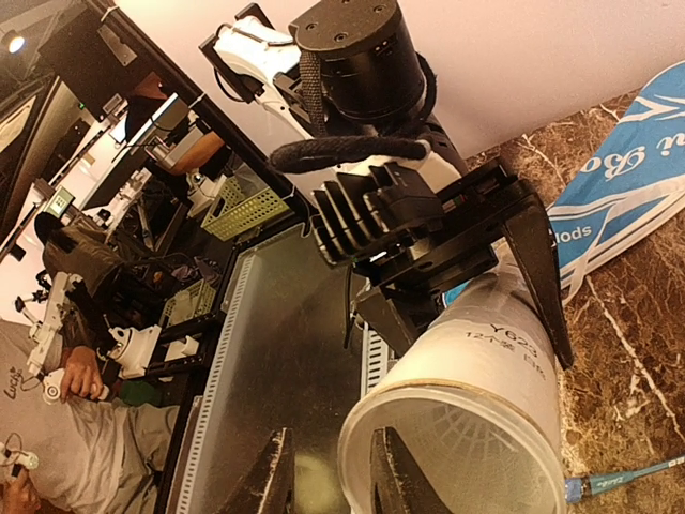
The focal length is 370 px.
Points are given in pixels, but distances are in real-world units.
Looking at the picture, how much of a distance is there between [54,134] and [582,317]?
5432 millimetres

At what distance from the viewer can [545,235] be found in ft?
0.463

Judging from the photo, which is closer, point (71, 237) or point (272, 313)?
point (272, 313)

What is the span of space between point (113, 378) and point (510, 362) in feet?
3.403

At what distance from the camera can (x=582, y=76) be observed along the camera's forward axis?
49.0 centimetres

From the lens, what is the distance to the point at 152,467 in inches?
30.57

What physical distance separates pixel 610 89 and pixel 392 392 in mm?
722

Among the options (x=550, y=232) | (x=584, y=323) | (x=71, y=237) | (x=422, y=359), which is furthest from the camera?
(x=71, y=237)

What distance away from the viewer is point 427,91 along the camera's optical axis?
0.203 metres

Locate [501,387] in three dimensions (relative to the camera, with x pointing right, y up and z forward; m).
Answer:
(0.040, -0.030, 0.077)

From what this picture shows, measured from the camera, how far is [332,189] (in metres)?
0.110

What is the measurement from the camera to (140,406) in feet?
2.974

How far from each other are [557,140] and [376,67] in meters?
0.503

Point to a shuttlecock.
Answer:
(471, 434)

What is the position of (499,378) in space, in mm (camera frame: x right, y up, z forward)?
(41, -30, 80)

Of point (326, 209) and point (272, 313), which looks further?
point (272, 313)

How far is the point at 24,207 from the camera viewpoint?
8.269ft

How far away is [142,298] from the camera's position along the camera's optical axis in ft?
8.747
